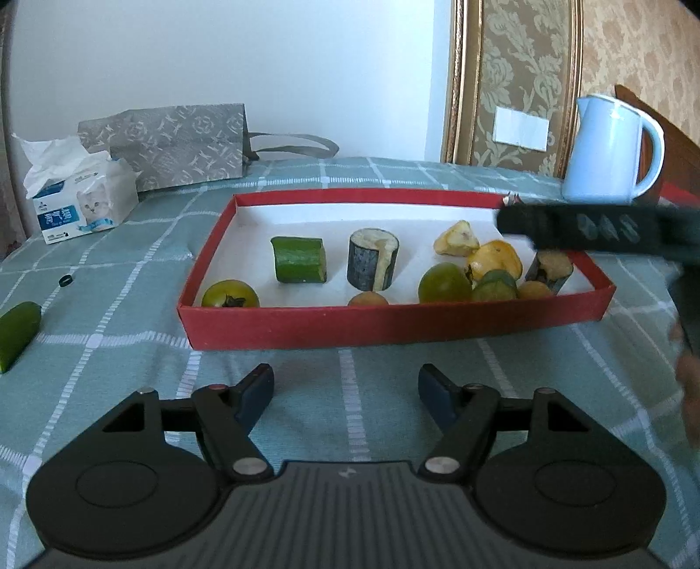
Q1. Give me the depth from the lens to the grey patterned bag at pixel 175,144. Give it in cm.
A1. approx. 41.2 centimeters

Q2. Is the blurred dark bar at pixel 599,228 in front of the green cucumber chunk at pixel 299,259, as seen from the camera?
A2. yes

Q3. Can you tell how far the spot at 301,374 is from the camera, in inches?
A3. approx. 6.9 inches

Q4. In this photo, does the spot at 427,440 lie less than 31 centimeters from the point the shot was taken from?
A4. yes

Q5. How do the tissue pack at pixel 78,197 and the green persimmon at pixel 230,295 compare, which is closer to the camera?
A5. the green persimmon

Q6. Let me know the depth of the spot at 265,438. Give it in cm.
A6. approx. 14.2 centimeters

